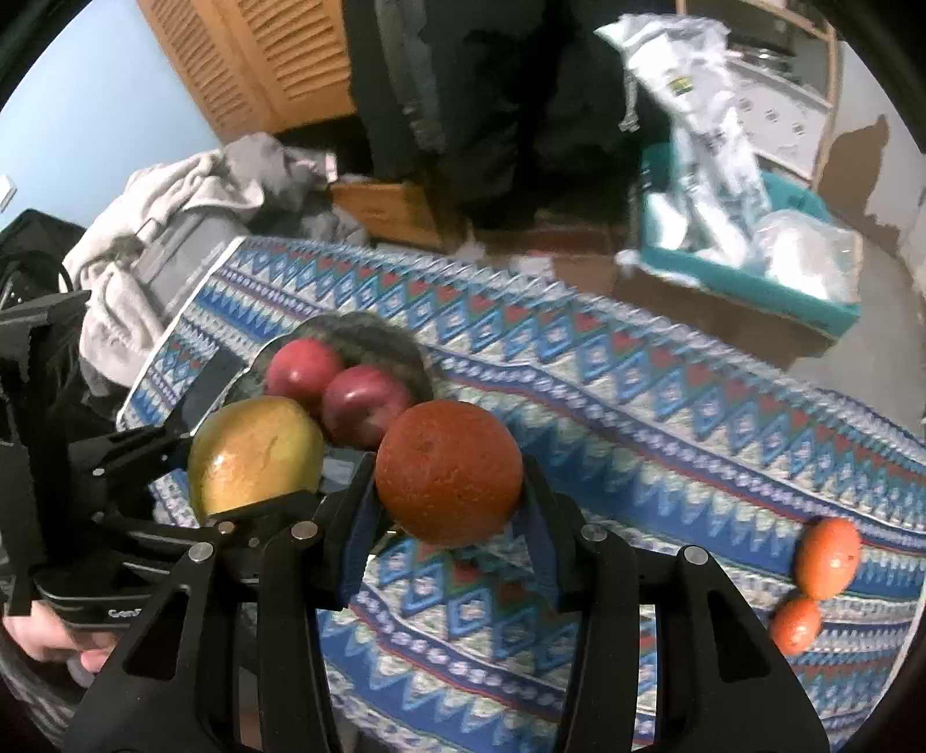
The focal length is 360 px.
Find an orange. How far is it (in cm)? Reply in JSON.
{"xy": [448, 464], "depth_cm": 8.9}
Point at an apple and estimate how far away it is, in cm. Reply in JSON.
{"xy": [364, 398], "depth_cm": 26.0}
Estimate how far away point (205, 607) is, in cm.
4.6
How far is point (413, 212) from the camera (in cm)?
79.4
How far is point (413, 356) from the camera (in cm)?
27.0
